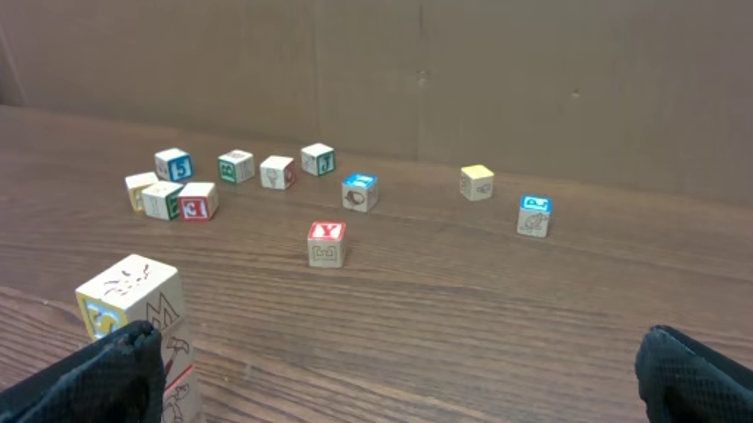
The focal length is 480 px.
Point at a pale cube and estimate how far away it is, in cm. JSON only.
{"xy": [359, 185], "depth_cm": 50.9}
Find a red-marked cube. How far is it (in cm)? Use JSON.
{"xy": [199, 192], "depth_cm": 48.6}
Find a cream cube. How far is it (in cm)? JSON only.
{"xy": [131, 293], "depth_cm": 20.9}
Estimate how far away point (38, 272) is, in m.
0.410
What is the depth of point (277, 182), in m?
0.557
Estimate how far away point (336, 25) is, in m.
0.615
